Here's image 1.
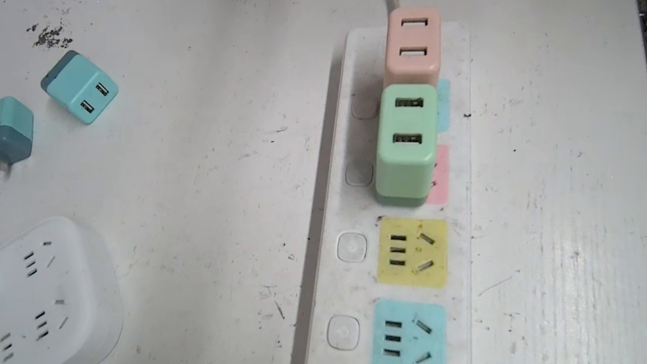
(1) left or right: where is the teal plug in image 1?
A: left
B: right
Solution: A
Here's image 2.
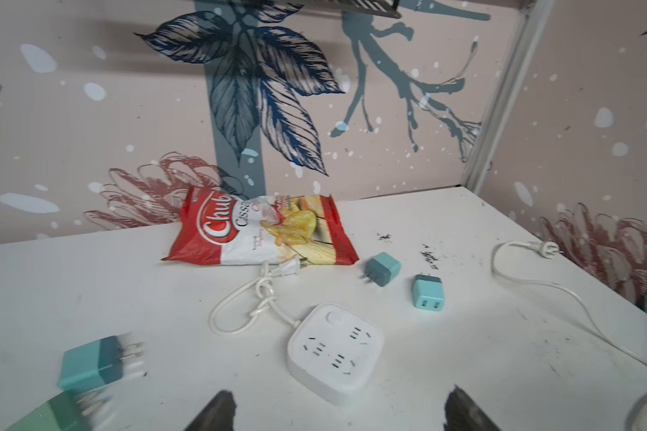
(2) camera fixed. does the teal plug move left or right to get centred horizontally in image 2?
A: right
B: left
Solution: B
